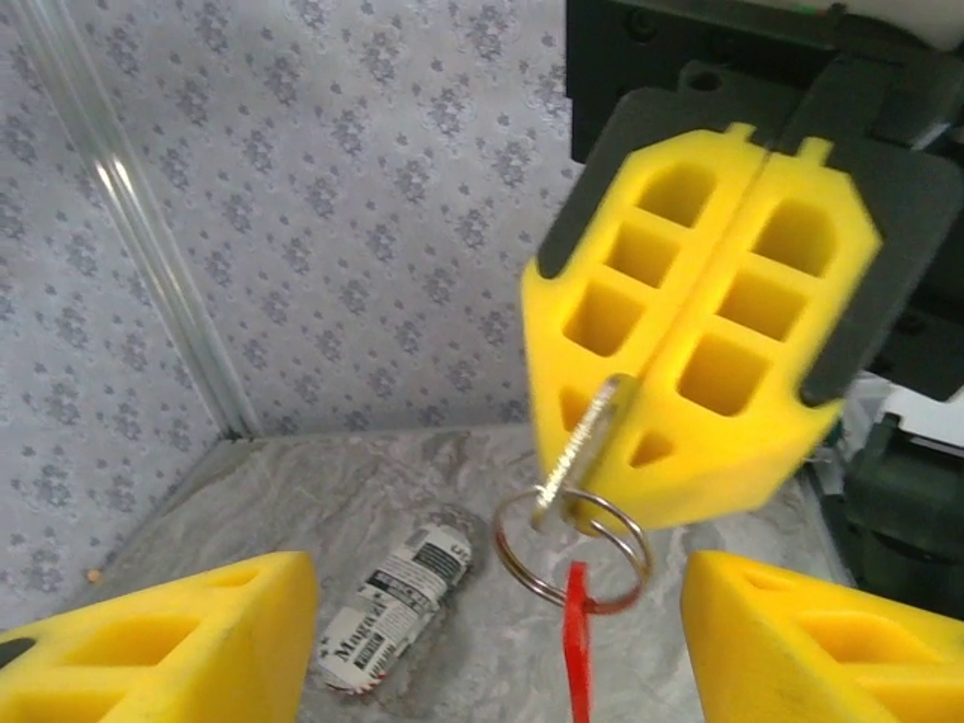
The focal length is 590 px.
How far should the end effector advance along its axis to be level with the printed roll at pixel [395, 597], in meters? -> 0.28 meters.
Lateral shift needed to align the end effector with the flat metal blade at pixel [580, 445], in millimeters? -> 11 millimeters to the right.
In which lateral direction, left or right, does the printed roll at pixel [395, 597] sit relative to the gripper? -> Left.
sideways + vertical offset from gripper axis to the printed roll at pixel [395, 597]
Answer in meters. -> 0.08 meters to the left, 0.31 meters down.
